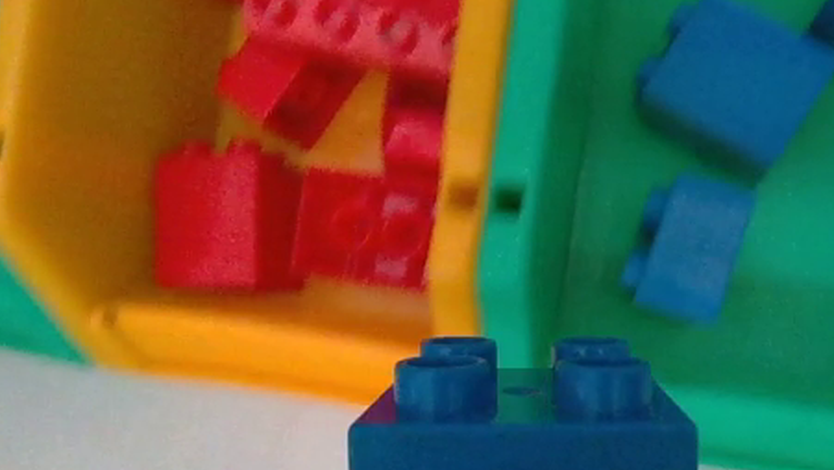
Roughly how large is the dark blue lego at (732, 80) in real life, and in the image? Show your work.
Real span ≈ 3.8 cm
Edge pixels: (668, 44), (801, 120)
Span in the image = √((801 − 668)² + (120 − 44)²) = 153 px
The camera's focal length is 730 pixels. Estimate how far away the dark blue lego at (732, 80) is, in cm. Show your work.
Depth = focal length × real span ÷ span in the image = 730 × 3.8 ÷ 153 = 18.1 cm
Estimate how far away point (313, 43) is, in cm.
18.2
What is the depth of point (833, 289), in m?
0.207
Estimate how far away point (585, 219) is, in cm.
21.8
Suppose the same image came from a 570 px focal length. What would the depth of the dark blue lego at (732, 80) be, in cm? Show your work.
Depth = focal length × real span ÷ span in the image = 570 × 3.8 ÷ 153 = 14.2 cm
